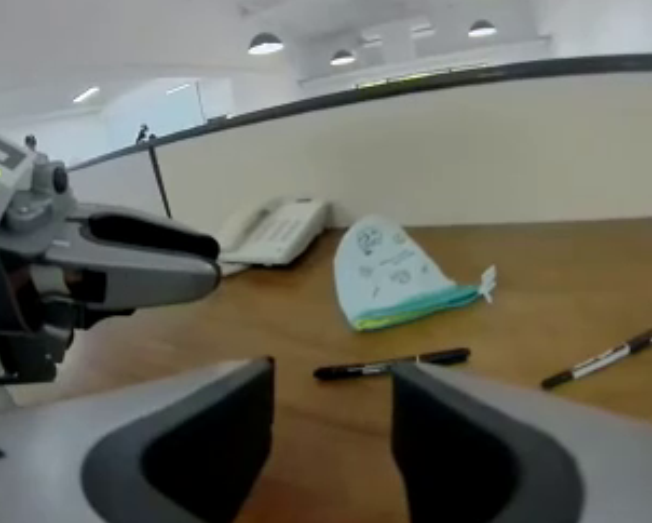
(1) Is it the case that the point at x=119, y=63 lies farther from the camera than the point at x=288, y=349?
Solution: yes
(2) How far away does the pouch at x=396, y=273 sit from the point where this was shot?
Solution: 16.1 in
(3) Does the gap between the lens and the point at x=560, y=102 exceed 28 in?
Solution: no
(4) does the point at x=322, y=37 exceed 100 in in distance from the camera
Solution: yes
